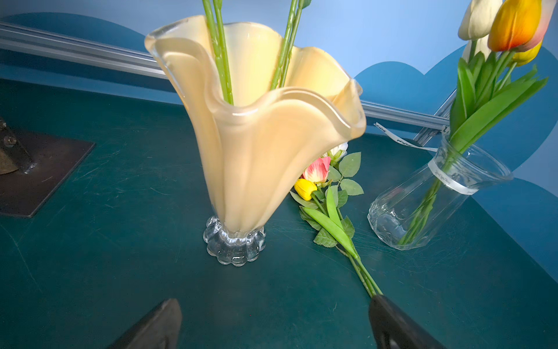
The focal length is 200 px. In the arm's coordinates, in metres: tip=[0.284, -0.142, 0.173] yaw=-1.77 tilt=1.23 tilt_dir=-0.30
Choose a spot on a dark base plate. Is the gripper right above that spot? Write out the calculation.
Dark base plate: at (45, 169)
Going straight down, the gripper lands at: (233, 342)
Gap right in the picture: about -0.279 m
Gap up in the picture: about 0.168 m
Picture right, in the arm's axes = (cos(yaw), sin(yaw)) = (cos(-1.77), sin(-1.77)) = (-0.198, -0.980)
Picture up, in the arm's axes = (-sin(yaw), cos(yaw)) = (0.980, -0.198)
Move = gap right * picture right + gap up * picture up = -0.279 * (-0.198, -0.980) + 0.168 * (0.980, -0.198) = (0.220, 0.240) m
Goal = tip + move = (0.284, -0.142) + (0.220, 0.240) = (0.504, 0.098) m
Distance to move = sqrt(0.220^2 + 0.240^2) = 0.326 m
Lined up (within 0.02 m)? 0.326 >= 0.02, so no
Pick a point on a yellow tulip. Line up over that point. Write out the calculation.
Yellow tulip: at (305, 189)
Going straight down, the gripper lands at: (233, 342)
Gap right in the picture: about 0.093 m
Gap up in the picture: about 0.201 m
Picture right, in the arm's axes = (cos(yaw), sin(yaw)) = (cos(-1.77), sin(-1.77)) = (-0.198, -0.980)
Picture up, in the arm's axes = (-sin(yaw), cos(yaw)) = (0.980, -0.198)
Move = gap right * picture right + gap up * picture up = 0.093 * (-0.198, -0.980) + 0.201 * (0.980, -0.198) = (0.179, -0.131) m
Goal = tip + move = (0.284, -0.142) + (0.179, -0.131) = (0.463, -0.273) m
Distance to move = sqrt(0.179^2 + (-0.131)^2) = 0.222 m
Lined up before the move (within 0.02 m)? 0.222 >= 0.02, so no
